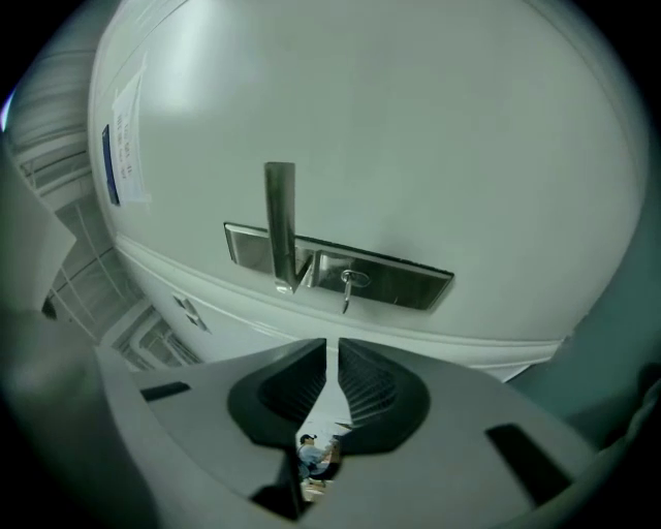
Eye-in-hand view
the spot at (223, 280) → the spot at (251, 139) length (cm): 26.2
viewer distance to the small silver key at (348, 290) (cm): 20.7
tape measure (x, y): Tape measure not visible
